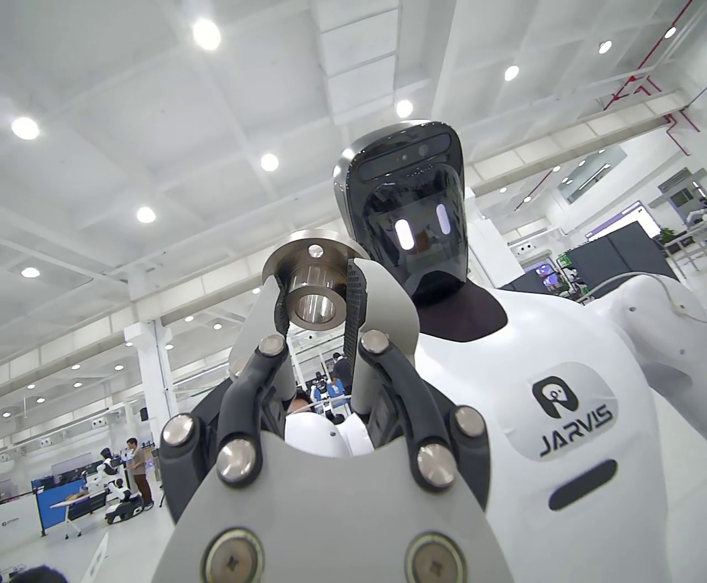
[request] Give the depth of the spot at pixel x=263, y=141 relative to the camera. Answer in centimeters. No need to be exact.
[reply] 347 centimeters
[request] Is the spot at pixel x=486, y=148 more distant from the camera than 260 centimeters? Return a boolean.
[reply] True
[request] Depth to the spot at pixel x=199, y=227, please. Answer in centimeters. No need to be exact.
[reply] 441 centimeters
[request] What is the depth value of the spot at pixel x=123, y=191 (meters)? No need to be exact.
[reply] 3.51 meters
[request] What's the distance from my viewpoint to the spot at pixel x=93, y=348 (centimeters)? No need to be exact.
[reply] 511 centimeters
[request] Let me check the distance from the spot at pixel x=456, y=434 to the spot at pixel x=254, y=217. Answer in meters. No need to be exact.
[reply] 4.84 meters
